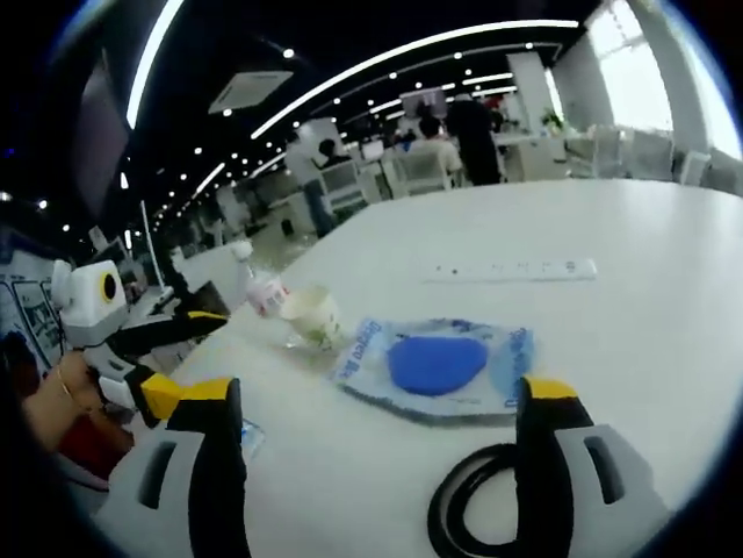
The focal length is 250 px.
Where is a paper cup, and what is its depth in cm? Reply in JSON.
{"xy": [310, 310], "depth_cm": 28.1}
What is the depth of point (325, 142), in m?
2.621
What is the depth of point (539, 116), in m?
3.422
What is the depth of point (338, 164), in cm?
255.8
